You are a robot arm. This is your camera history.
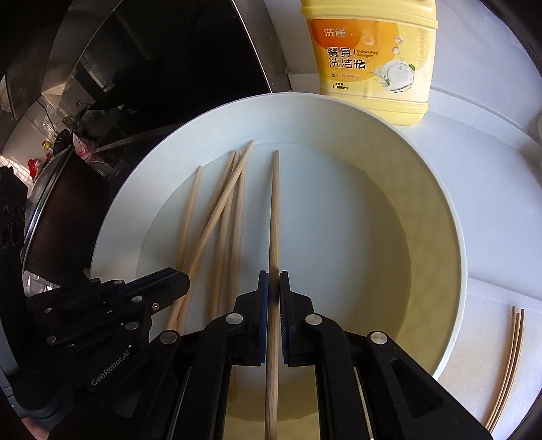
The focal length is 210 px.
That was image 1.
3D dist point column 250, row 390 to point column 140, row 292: 10.4 centimeters
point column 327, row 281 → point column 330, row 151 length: 12.0 centimeters
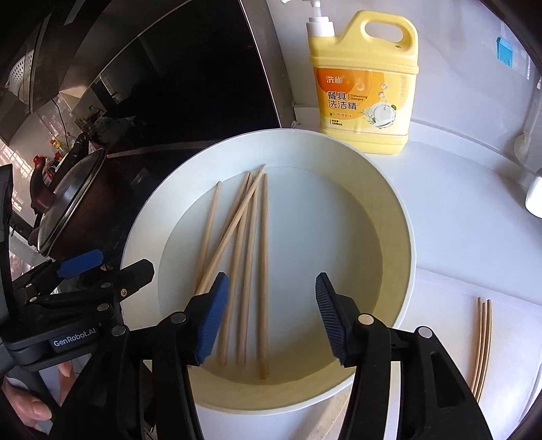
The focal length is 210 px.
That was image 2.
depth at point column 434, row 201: 21.8 centimeters
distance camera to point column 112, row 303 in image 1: 9.3 centimeters
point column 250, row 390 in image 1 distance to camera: 12.0 centimeters
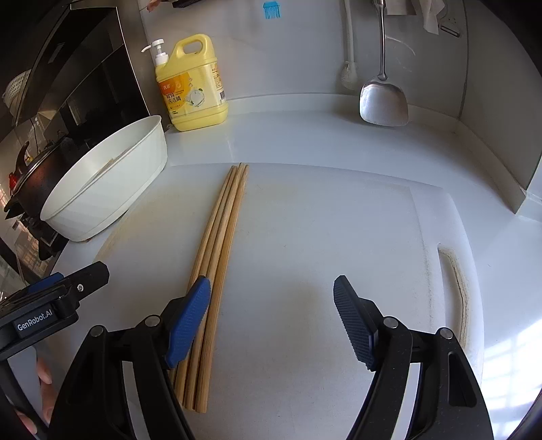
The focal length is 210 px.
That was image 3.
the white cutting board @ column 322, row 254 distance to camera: 15.3 centimeters
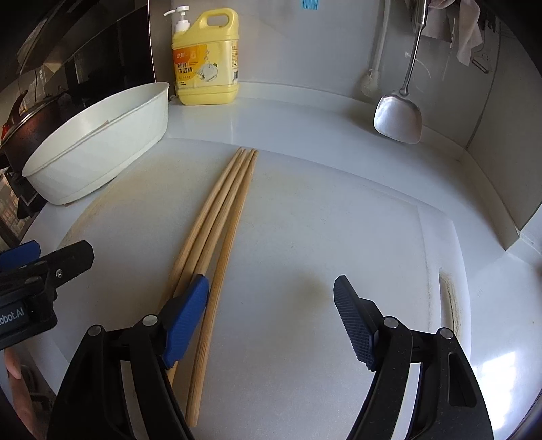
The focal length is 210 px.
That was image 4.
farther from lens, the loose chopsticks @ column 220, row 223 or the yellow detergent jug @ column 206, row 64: The yellow detergent jug
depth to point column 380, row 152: 26.8 centimeters
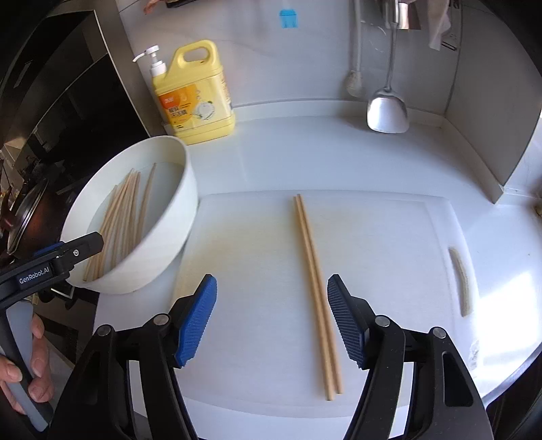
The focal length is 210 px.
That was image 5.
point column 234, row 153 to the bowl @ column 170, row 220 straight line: 20.7 centimeters
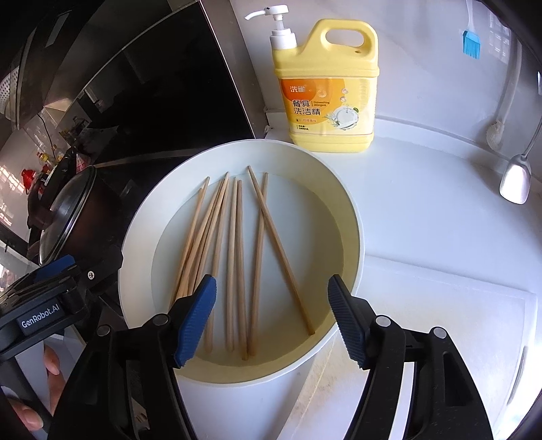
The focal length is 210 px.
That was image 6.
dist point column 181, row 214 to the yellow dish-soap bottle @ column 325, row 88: 27.6 centimeters
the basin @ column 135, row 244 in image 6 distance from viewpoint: 24.8 centimeters
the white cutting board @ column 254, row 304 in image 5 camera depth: 20.9 centimeters
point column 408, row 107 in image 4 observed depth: 25.8 centimeters
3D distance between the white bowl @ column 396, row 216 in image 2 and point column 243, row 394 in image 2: 19.6 centimeters
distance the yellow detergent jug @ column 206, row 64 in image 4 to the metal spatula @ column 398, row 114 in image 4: 36.7 centimeters
